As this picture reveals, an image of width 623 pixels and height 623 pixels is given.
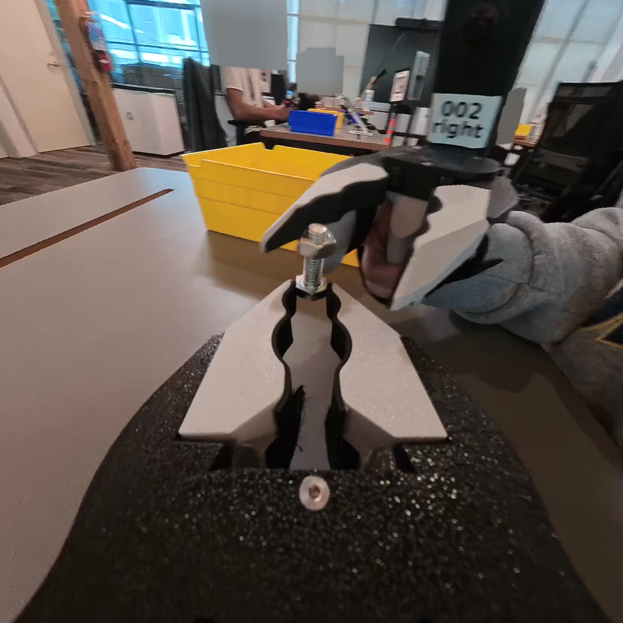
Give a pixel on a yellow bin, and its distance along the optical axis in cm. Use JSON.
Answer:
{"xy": [252, 192], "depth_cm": 33.7}

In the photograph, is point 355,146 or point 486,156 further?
point 355,146

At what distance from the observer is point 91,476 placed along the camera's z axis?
0.476 feet

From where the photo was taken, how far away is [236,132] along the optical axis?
5.930 ft

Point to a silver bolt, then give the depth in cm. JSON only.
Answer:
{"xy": [311, 266], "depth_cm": 12.7}

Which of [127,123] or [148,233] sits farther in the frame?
[127,123]

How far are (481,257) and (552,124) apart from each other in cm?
291.0

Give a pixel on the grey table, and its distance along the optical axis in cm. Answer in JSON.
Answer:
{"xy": [118, 303], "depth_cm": 26.0}

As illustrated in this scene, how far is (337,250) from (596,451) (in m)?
0.229

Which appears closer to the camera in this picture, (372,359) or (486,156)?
(372,359)

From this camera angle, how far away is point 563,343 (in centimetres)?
24.0

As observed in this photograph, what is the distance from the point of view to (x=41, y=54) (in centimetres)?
317.6

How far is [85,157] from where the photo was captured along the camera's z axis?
11.069ft

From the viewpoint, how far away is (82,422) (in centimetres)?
16.7

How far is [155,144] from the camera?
3.662 m

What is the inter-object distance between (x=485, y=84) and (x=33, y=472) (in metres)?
0.333

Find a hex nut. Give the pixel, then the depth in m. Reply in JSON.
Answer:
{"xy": [317, 247], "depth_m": 0.116}

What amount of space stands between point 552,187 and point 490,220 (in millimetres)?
2747

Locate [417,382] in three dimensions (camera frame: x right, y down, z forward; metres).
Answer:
(0.031, 0.021, 0.078)

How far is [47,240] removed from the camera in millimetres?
344

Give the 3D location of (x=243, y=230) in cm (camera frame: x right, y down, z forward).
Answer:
(-10.1, -12.0, 38.7)
